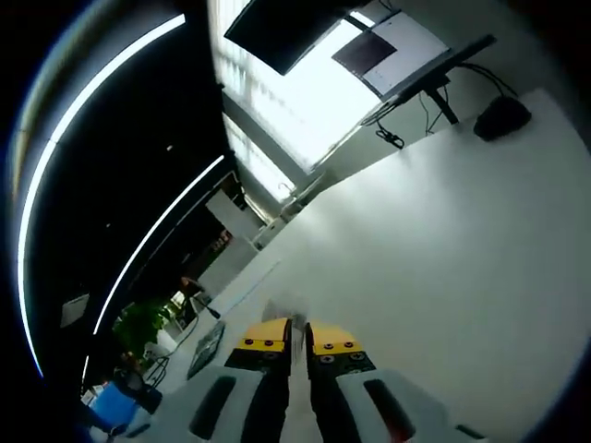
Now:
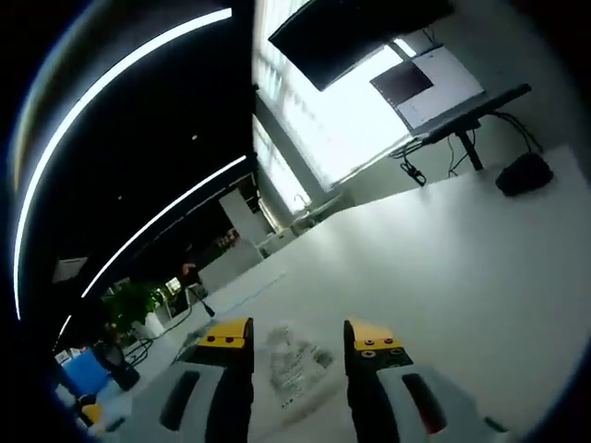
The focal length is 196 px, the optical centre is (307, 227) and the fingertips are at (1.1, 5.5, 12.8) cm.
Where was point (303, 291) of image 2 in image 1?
[300, 273]
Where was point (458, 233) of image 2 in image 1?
[445, 192]
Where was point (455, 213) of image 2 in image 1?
[439, 172]
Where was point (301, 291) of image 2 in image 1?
[299, 273]
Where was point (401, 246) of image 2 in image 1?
[389, 210]
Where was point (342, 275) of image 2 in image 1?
[333, 253]
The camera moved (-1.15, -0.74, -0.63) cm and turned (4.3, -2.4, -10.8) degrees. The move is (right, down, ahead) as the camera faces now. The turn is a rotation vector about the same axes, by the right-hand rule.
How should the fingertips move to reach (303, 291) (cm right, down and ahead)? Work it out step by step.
In image 1: (300, 273)
Lens distortion: small
With the camera's turn undone = (300, 273) rotated by (-4.3, 2.4, 10.8) degrees = (298, 287)
Disparity in x = 298 − 303 = -5 px, too small to triangulate
Estimated depth ≈ 33.1 cm
Right of the camera ≈ -0.7 cm
Down from the camera ≈ 11.1 cm
From the fingertips = (right, down, depth) − fingertips = (-0.7, 11.1, 33.1) − (1.1, 5.5, 12.8) = (-1.8, 5.6, 20.3) cm
Between the fingers? no
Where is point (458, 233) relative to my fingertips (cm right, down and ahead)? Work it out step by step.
In image 1: (445, 192)
Lens distortion: too large to triangulate
Estimated depth ≈ 18.7 cm
Right of the camera ≈ 18.4 cm
Down from the camera ≈ 0.6 cm
From the fingertips = (right, down, depth) − fingertips = (18.4, 0.6, 18.7) − (1.1, 5.5, 12.8) = (17.3, -4.9, 5.9) cm
Between the fingers? no
